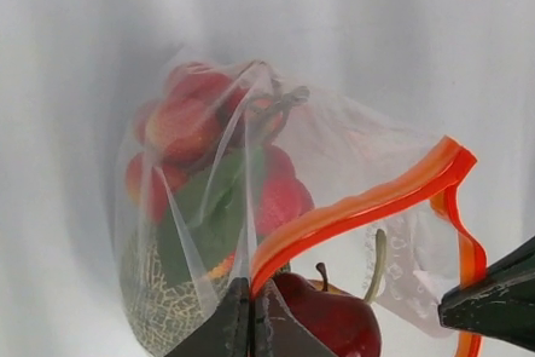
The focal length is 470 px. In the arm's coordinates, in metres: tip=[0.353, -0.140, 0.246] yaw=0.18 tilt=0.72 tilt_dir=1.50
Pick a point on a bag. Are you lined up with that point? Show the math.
Bag: at (209, 150)
Spot straight below the gripper: (198, 209)
Error right in the picture: about 0.011 m
Error up in the picture: about 0.040 m
Picture right, in the arm's axes = (cos(yaw), sin(yaw)) = (cos(0.18), sin(0.18)) = (0.984, 0.179)
Picture up, in the arm's axes = (-sin(yaw), cos(yaw)) = (-0.179, 0.984)
Move = error right * picture right + error up * picture up = 0.011 * (0.984, 0.179) + 0.040 * (-0.179, 0.984) = (0.004, 0.041) m
Goal = tip + move = (0.353, -0.140) + (0.004, 0.041) = (0.357, -0.099) m
Length of the move = sqrt(0.004^2 + 0.041^2) = 0.041 m
Lined up (within 0.02 m)? 0.041 >= 0.02, so no
